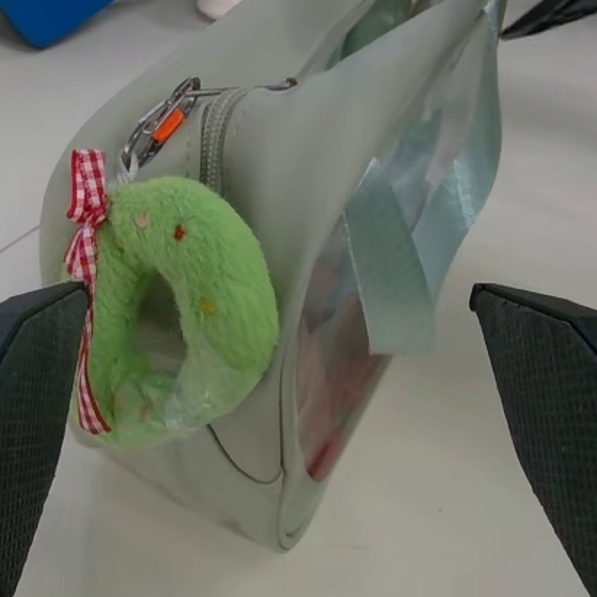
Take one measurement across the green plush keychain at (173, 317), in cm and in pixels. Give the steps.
Actual span: about 6.0 cm
Opposite edges: (163, 177), (182, 433)
Apparent span = sqrt((182 - 163)^2 + (433 - 177)^2) = 257 px
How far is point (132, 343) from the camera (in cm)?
14.1
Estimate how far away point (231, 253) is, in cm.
11.1
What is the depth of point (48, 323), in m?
0.085
